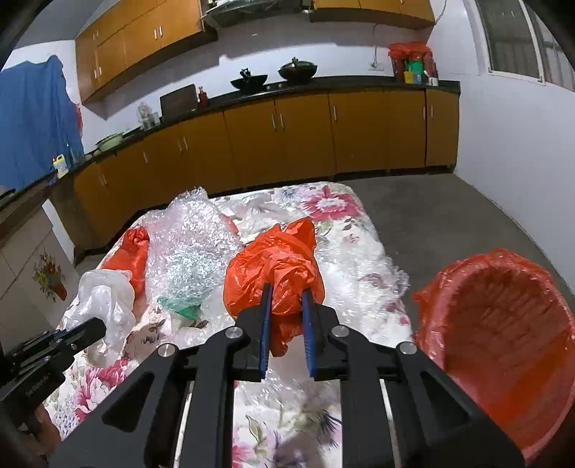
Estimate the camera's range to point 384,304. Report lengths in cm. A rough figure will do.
20

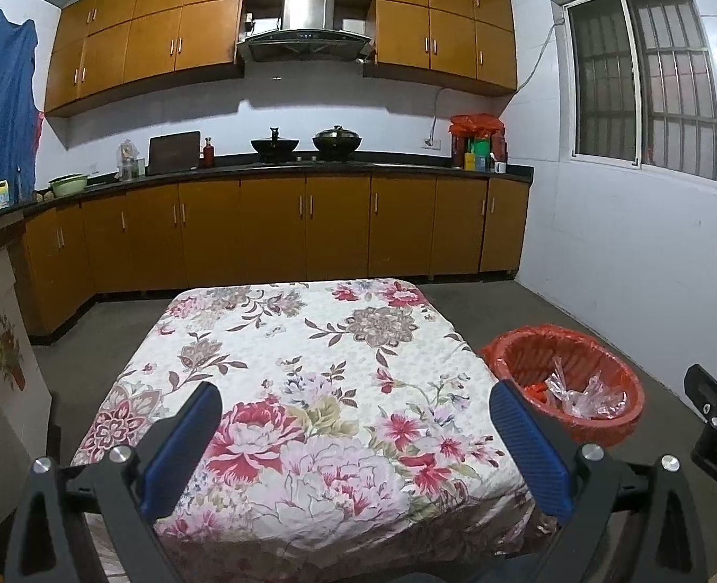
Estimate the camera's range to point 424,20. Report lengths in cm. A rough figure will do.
163

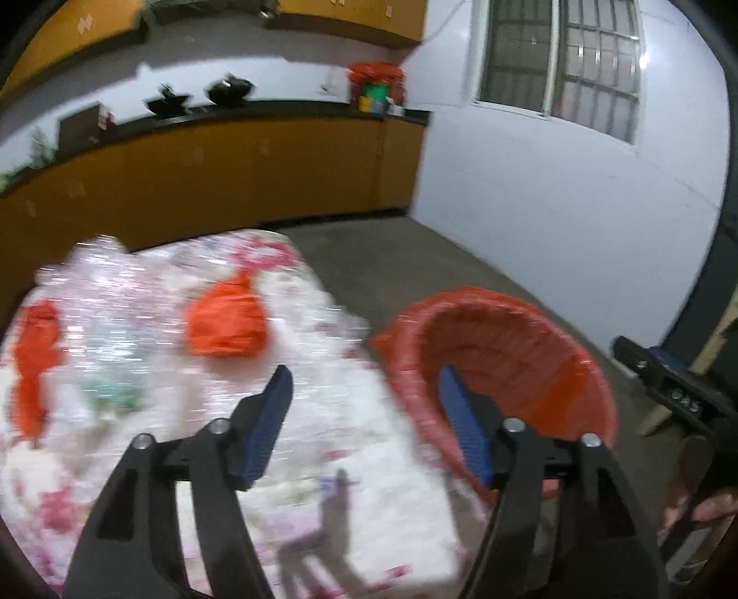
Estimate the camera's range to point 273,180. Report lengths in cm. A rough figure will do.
149

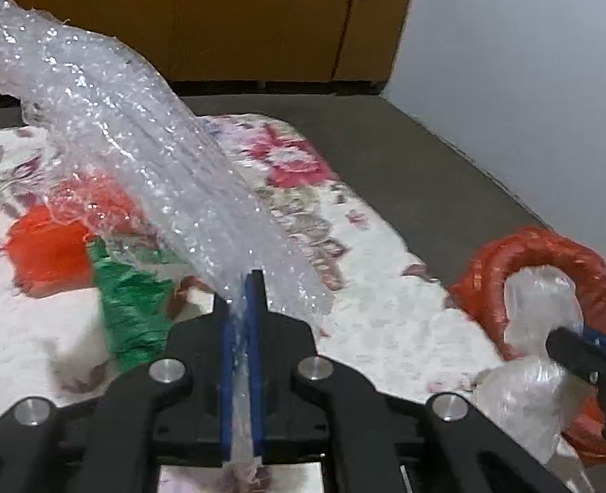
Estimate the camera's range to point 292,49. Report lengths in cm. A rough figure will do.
177

